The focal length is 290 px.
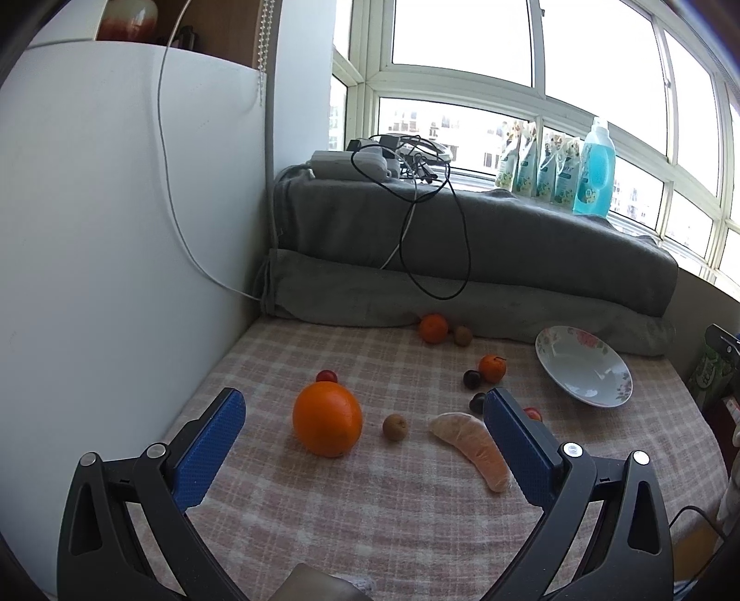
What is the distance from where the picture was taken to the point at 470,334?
393 millimetres

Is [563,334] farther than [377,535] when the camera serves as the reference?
Yes

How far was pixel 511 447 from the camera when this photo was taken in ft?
0.25

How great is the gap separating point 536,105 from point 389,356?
1.16 meters

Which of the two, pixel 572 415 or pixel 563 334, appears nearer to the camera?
pixel 572 415

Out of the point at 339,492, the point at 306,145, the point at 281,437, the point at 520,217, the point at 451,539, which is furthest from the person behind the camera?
the point at 306,145

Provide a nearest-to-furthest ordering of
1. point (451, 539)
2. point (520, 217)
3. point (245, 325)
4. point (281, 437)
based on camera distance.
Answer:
1. point (451, 539)
2. point (281, 437)
3. point (520, 217)
4. point (245, 325)

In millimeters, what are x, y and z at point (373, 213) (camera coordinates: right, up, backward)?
(14, 142, -415)

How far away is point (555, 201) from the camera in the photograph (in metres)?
0.67

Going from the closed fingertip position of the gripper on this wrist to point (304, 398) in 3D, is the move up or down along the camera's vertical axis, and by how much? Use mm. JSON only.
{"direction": "down", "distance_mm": 47}

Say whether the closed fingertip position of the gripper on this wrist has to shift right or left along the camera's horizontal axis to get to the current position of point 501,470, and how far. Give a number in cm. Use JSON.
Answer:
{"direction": "right", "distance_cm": 12.5}

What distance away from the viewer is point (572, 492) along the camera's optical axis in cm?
4.4

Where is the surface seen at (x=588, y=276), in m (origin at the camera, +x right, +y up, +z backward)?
(0.389, 0.054, -0.380)

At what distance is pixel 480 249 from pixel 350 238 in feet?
0.67

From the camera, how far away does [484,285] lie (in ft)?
1.36

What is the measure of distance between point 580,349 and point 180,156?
608 mm

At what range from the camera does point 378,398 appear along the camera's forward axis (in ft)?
1.03

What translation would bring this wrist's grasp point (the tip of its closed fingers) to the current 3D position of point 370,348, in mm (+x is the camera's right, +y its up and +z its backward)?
(9, -22, -256)

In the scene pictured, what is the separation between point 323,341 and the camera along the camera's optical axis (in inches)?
15.65

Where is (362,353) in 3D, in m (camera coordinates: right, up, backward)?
(-0.003, -0.061, -0.377)

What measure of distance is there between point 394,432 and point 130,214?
1.072ft

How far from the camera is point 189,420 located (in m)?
0.26

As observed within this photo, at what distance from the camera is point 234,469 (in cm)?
21.7

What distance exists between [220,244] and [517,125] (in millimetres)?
783

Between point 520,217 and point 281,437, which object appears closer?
point 281,437

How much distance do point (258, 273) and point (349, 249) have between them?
149 millimetres

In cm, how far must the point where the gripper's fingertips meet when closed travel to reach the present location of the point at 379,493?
15.2
